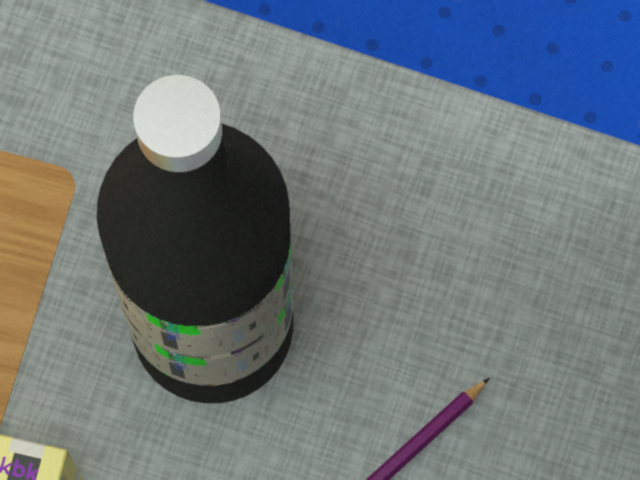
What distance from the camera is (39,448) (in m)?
1.007

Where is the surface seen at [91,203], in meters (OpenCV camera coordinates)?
(-0.109, -0.017, 1.112)

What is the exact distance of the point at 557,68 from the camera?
1947 mm

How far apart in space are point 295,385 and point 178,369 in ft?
0.269

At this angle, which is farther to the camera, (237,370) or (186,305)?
(237,370)

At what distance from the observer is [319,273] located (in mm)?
1103

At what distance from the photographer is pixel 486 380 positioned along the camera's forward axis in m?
1.084

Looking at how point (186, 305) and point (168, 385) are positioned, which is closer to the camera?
point (186, 305)

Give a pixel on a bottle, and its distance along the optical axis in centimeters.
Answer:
(199, 246), 87.9 centimeters

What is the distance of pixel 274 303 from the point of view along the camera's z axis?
969 mm

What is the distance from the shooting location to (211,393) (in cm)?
106.4

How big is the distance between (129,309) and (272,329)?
2.75 inches

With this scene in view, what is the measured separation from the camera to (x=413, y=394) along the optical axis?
3.567ft

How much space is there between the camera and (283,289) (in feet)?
3.191

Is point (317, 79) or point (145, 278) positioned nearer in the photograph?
point (145, 278)

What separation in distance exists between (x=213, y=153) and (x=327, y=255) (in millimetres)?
292

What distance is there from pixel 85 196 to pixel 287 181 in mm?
97

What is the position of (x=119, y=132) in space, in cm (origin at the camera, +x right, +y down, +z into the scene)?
(-9.6, -5.2, 112.2)
